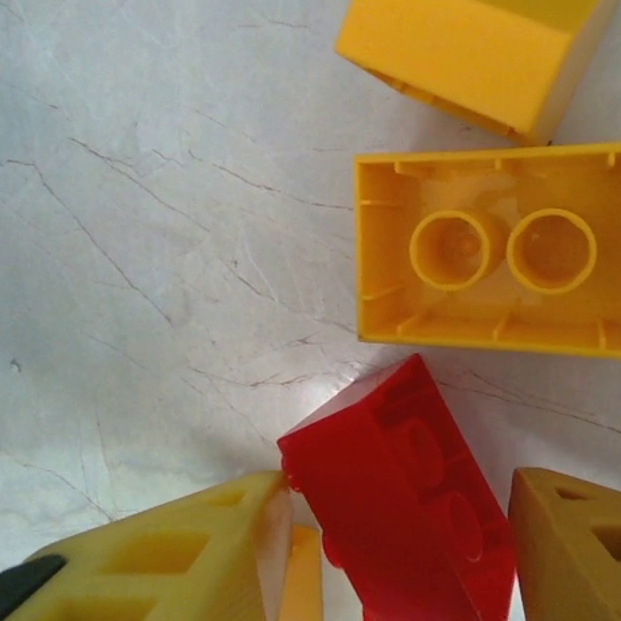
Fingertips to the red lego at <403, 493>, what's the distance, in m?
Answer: 0.009 m
